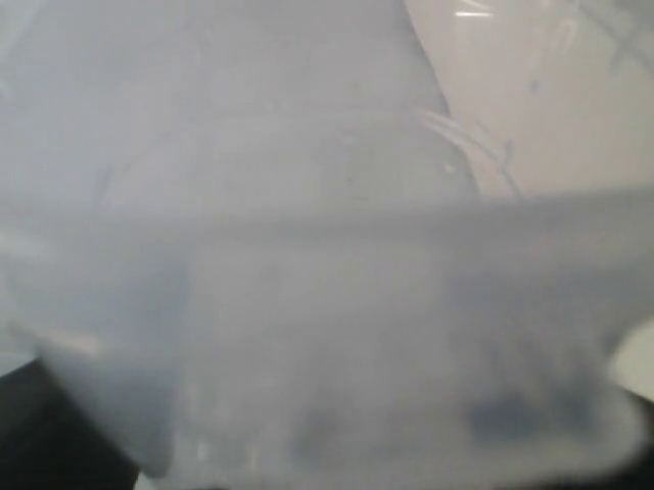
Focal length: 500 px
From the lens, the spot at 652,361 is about 26.6 cm away.
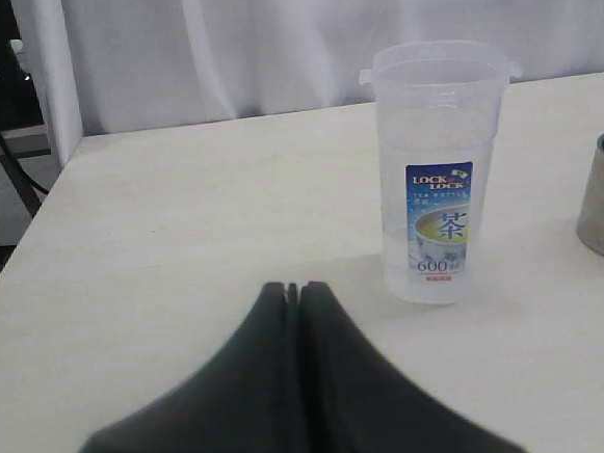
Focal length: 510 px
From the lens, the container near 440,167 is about 29.9 cm away.
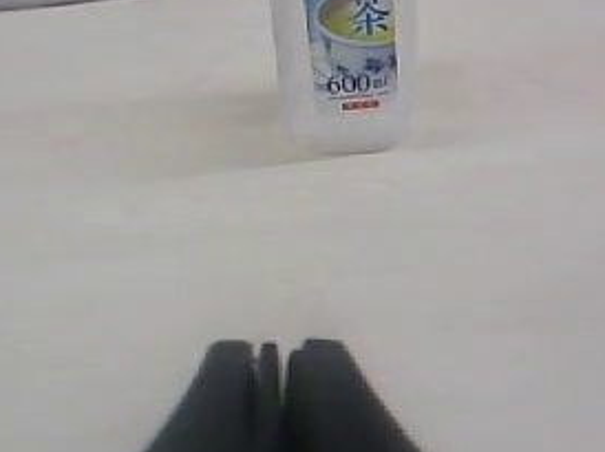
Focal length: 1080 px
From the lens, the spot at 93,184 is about 49.5 cm away.
